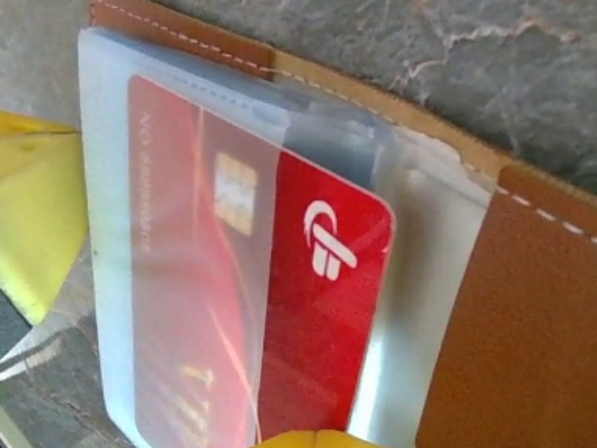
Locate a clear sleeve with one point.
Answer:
[112,174]

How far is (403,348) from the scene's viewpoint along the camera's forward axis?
84mm

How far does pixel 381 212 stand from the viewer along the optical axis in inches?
2.96

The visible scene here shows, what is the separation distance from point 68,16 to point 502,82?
11.1 cm

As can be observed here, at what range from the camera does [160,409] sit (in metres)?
0.132

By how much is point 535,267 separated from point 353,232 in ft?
0.075

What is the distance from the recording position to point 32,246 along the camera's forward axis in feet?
0.408

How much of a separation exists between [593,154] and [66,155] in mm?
104

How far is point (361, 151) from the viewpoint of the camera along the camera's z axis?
0.262 feet

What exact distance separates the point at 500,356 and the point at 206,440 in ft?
0.228

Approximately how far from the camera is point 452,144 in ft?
0.246

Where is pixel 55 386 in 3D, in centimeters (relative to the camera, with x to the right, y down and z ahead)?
(-9.5, 6.3, 24.1)

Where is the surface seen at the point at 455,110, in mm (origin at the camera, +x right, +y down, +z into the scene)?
(20, -14, 76)

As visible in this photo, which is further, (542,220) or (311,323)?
(311,323)

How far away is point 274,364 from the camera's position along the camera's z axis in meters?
0.097

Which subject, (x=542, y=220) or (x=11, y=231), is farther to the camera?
(x=11, y=231)

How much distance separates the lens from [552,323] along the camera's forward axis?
66mm

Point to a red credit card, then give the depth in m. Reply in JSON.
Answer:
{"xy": [322, 315], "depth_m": 0.087}
